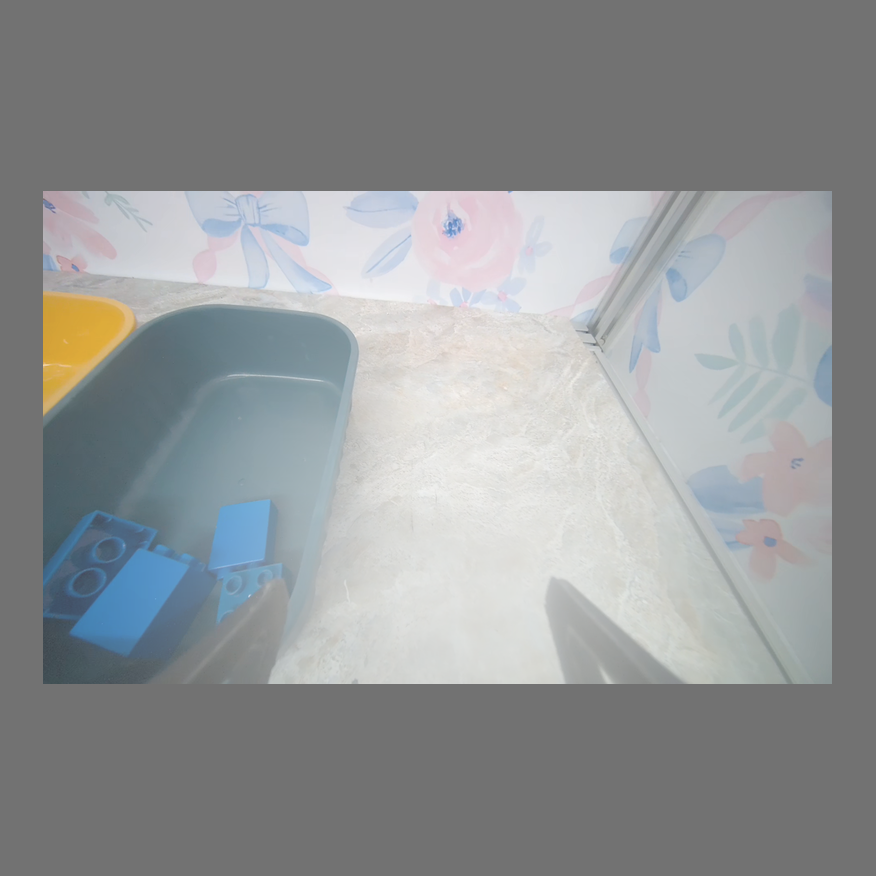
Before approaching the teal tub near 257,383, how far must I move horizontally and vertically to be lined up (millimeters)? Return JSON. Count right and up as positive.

{"right_mm": -150, "up_mm": 11}

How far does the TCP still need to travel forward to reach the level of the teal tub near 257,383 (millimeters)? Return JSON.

{"value_mm": 200}

